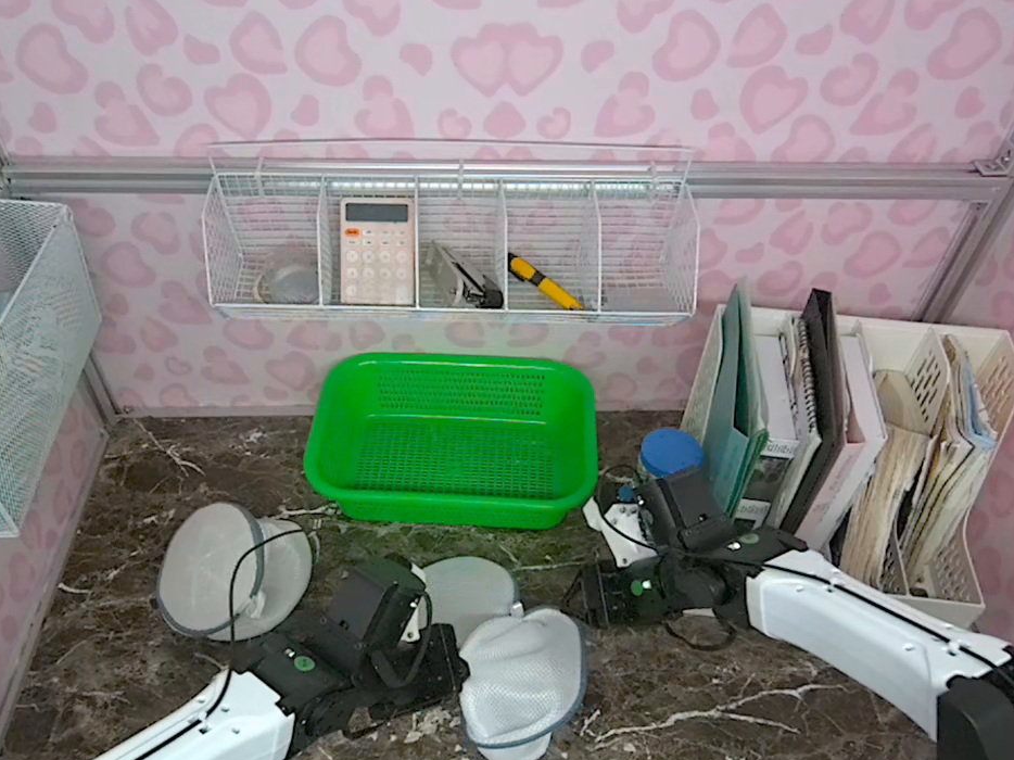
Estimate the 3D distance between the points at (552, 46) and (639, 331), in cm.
42.2
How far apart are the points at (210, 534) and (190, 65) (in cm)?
52.4
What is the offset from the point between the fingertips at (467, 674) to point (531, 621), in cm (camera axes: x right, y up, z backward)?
7.4, 3.7, -9.5
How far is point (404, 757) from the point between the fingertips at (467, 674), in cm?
14.7
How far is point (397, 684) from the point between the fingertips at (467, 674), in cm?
16.6
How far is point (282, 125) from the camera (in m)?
0.945
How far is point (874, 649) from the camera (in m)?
0.537
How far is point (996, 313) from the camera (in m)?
1.032
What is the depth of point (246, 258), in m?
1.042
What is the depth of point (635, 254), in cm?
105.3
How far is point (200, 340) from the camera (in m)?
1.181
